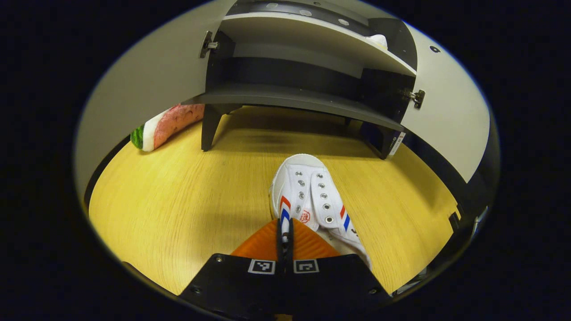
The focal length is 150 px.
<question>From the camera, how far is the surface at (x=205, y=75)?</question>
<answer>About 15.3 cm</answer>
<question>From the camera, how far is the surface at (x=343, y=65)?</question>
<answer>About 37.5 cm</answer>
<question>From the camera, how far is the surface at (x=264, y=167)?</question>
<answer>About 25.0 cm</answer>
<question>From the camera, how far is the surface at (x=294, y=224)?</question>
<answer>About 12.2 cm</answer>
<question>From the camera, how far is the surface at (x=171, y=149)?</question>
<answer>About 24.4 cm</answer>
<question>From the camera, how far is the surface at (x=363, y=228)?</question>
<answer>About 16.9 cm</answer>
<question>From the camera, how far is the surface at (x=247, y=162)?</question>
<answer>About 25.4 cm</answer>
